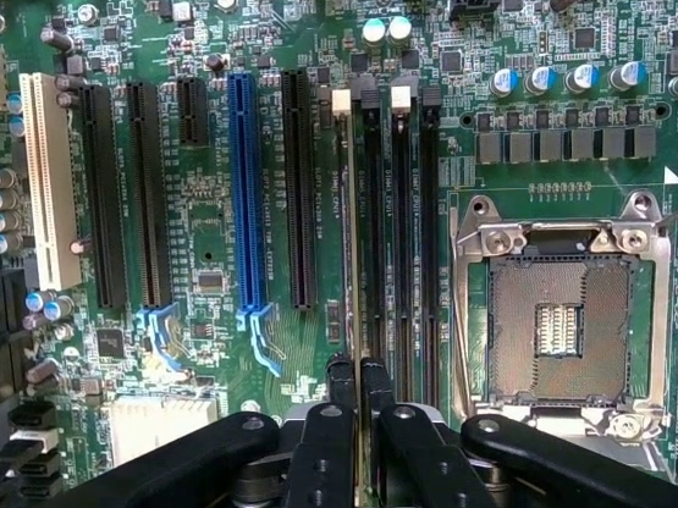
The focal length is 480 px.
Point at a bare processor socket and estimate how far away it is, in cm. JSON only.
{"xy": [558, 327], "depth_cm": 17.9}
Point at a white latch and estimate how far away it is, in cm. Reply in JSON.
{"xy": [343, 100], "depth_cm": 16.4}
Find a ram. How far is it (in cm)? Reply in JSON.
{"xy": [351, 236], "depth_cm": 18.3}
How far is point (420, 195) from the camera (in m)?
0.179
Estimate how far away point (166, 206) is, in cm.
19.6
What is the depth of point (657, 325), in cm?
17.4
